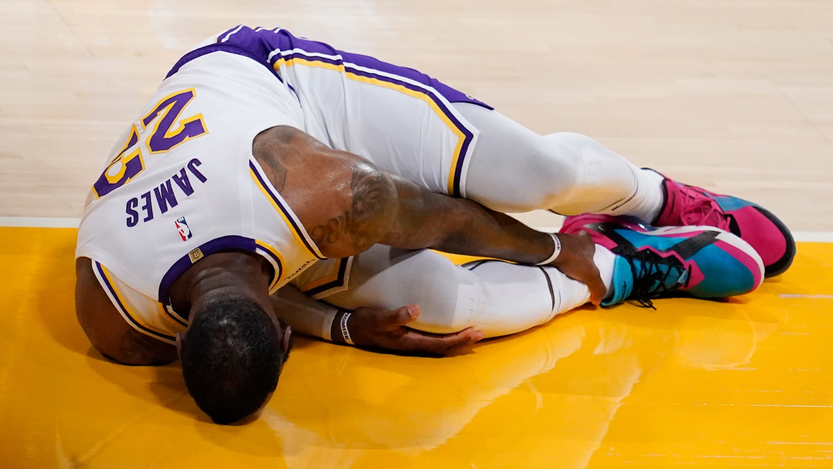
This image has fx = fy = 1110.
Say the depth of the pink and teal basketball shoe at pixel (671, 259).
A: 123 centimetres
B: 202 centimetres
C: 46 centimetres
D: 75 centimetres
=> B: 202 centimetres
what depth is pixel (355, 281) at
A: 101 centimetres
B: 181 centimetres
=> B: 181 centimetres
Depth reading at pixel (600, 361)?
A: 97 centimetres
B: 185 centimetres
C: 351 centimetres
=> B: 185 centimetres
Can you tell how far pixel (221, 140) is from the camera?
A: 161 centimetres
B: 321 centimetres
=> A: 161 centimetres
